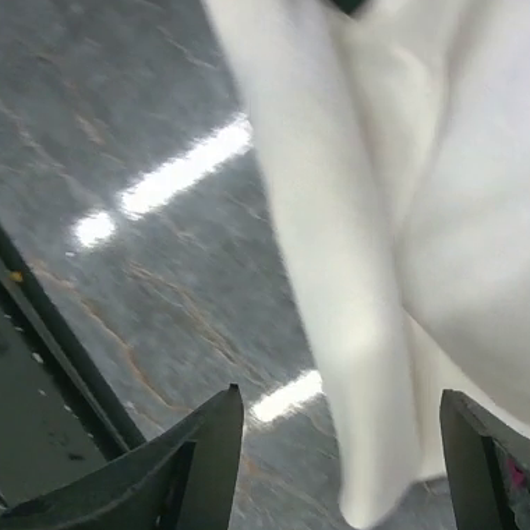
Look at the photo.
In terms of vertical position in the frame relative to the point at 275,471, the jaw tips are further up.
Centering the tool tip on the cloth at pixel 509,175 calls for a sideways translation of 7.7 cm to the right.
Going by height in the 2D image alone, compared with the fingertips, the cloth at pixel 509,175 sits higher.
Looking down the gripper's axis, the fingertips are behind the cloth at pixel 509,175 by 13.3 cm.
